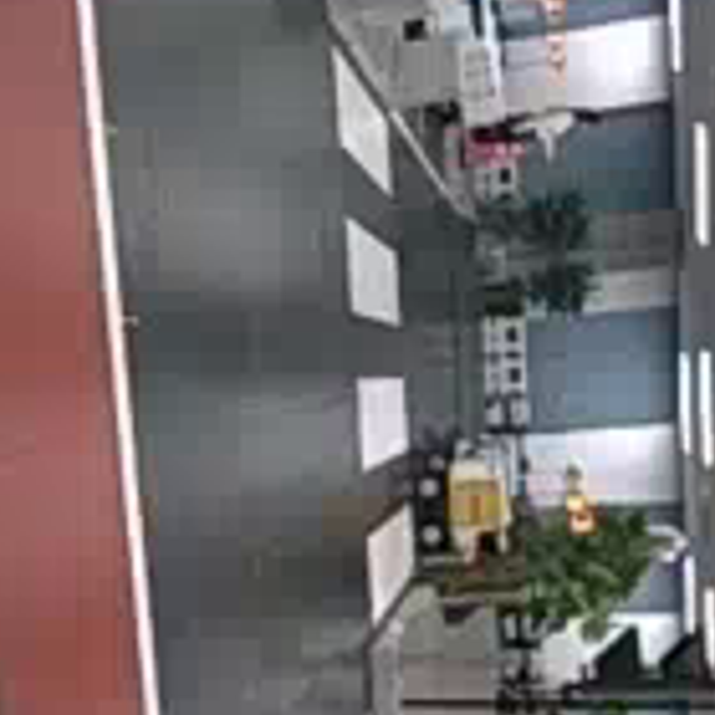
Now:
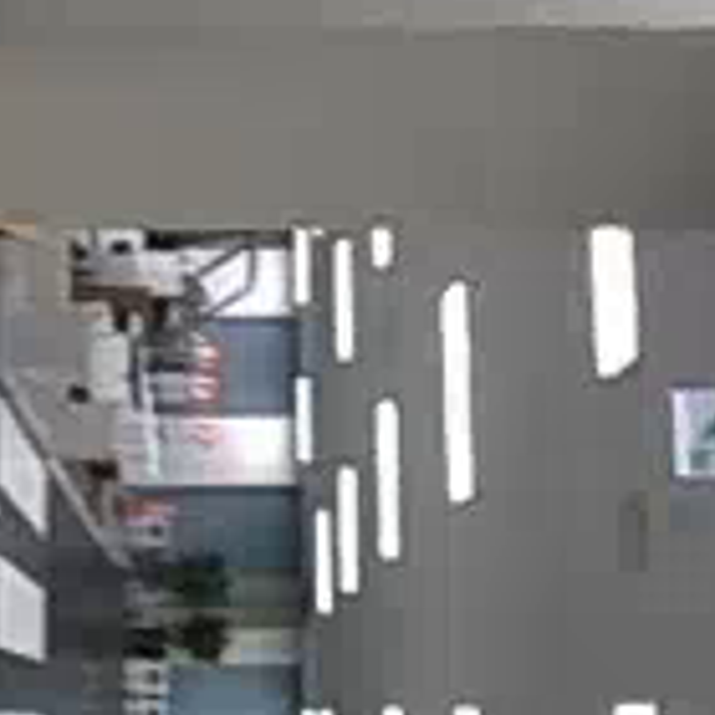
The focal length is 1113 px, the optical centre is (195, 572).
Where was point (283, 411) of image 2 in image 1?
[651, 11]
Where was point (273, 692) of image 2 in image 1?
[644, 338]
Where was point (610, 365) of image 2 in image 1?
out of view
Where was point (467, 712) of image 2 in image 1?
out of view
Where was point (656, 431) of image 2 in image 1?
out of view
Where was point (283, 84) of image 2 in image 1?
out of view
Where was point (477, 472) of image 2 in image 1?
out of view
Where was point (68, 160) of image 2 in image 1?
out of view
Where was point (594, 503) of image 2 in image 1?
out of view
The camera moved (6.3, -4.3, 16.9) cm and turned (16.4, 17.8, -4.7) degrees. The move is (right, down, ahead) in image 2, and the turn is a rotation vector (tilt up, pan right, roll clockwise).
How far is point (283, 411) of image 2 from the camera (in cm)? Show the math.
In image 1: (651, 11)
Lens distortion: small
Corrected for the turn = (651, 11) rotated by (-16.4, -17.8, 4.7) degrees = (284, 414)
Parallax in y = 414 − 411 = 3 px, too small to triangulate
Depth ≈ 1163.5 cm
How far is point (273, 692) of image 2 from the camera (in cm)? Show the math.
In image 1: (644, 338)
Lens distortion: small
Corrected for the turn = (644, 338) rotated by (-16.4, -17.8, 4.7) degrees = (274, 688)
Parallax in y = 688 − 692 = -4 px, too small to triangulate
Depth ≈ 1194.5 cm
